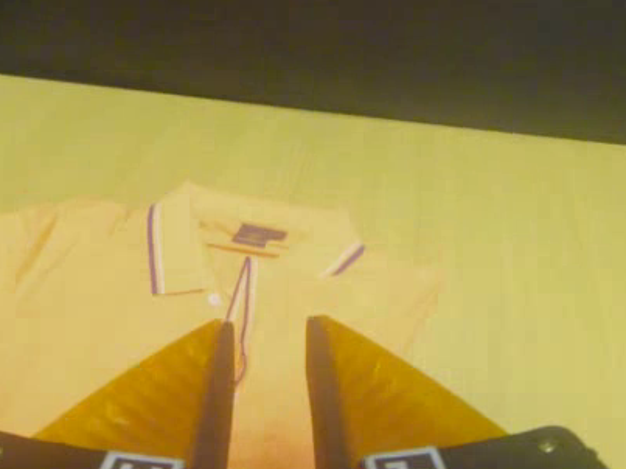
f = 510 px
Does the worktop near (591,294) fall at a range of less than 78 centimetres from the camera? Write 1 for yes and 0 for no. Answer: 1
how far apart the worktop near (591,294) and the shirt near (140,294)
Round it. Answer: 36 centimetres
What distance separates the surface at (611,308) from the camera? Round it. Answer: 36 centimetres
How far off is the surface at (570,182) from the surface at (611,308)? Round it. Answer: 18 centimetres
